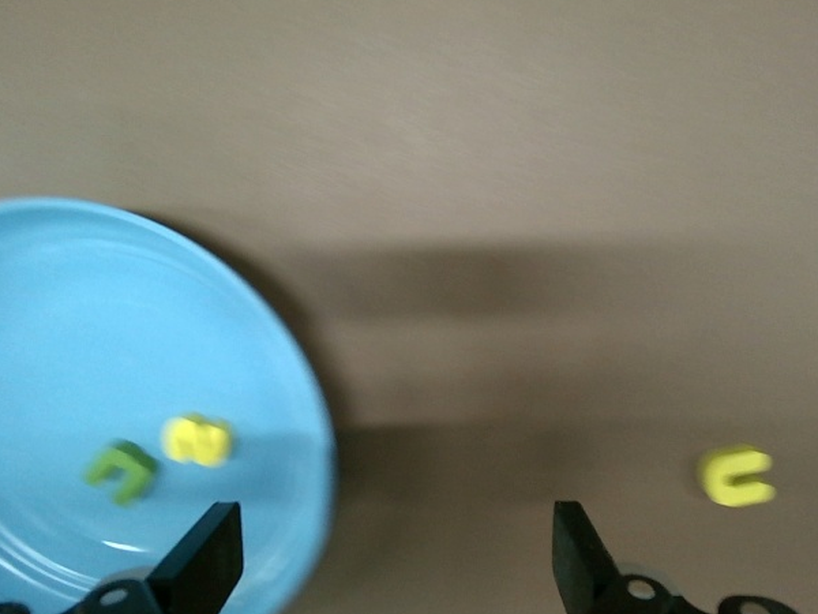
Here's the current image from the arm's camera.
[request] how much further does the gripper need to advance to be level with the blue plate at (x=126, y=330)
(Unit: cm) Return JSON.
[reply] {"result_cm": 5.5}
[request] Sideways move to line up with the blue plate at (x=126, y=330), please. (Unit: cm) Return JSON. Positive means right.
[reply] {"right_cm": -11.5}
